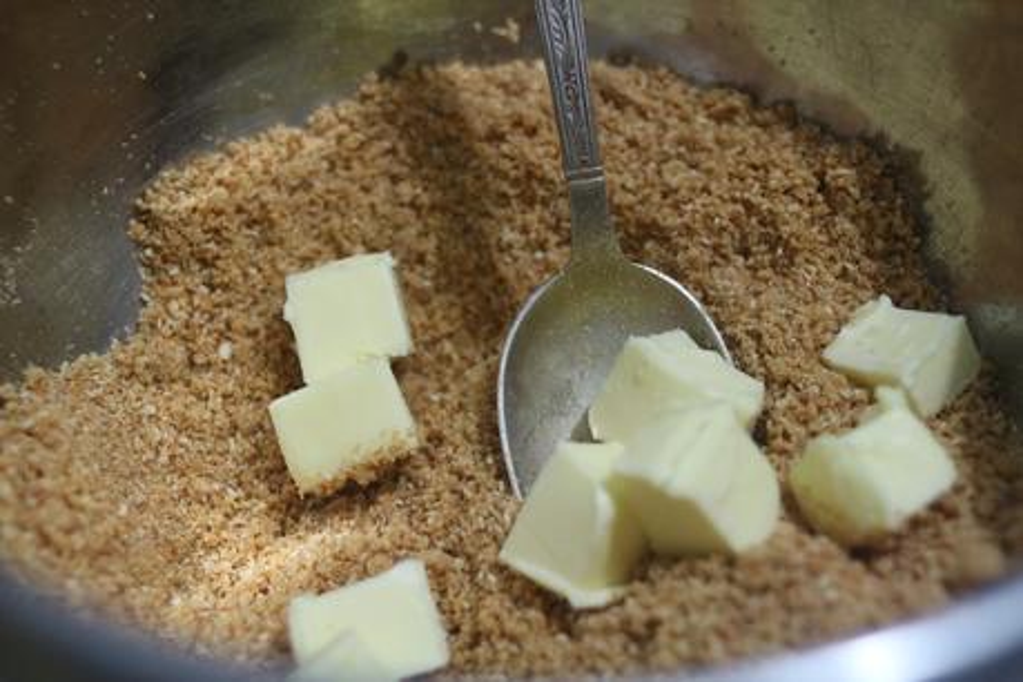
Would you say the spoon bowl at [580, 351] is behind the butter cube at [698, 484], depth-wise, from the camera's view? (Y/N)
Y
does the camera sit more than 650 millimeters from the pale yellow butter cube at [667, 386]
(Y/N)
N
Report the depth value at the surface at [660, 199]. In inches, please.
About 13.0 inches
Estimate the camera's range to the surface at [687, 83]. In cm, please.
About 34.8 centimeters
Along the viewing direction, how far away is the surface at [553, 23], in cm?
About 31.9 centimeters
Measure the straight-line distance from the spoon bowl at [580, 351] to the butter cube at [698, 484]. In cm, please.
About 6.4 centimeters
